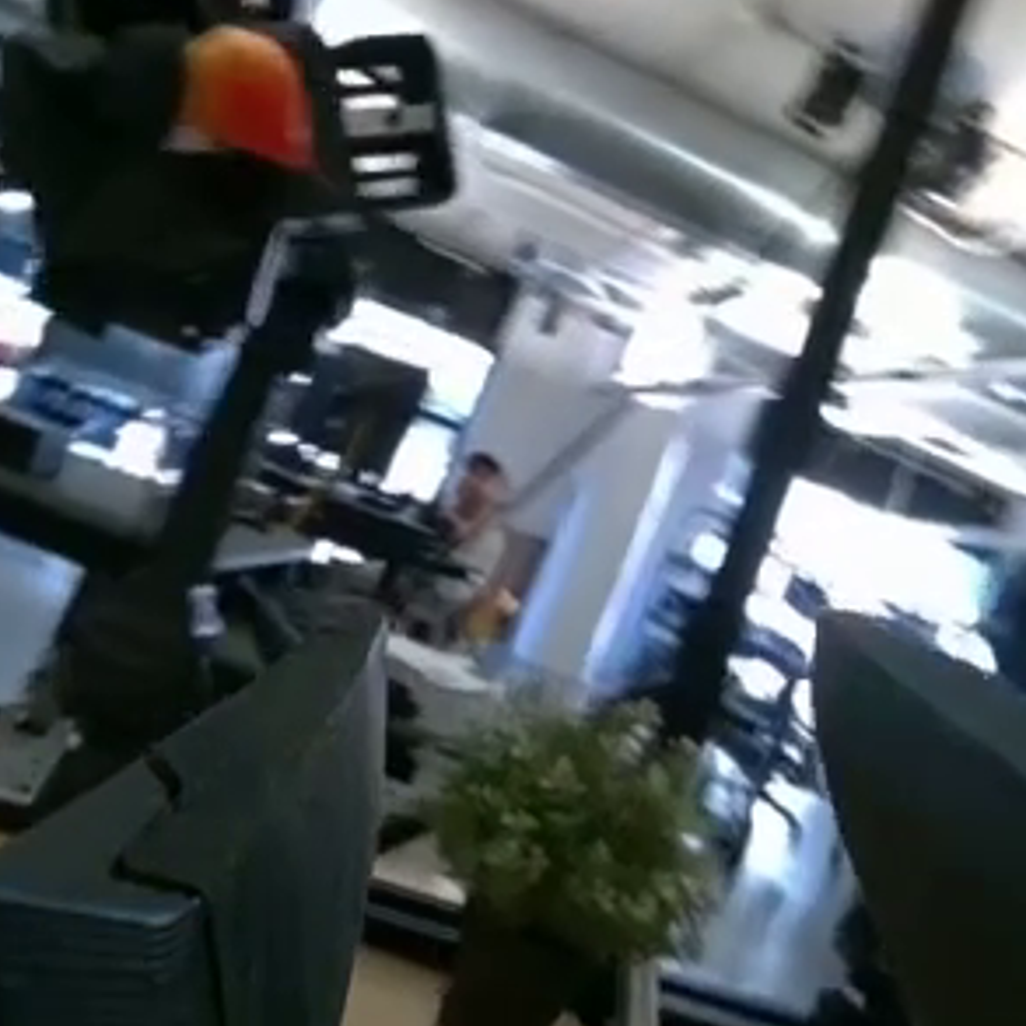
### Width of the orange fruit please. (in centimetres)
3.2

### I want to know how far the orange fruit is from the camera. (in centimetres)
27.4

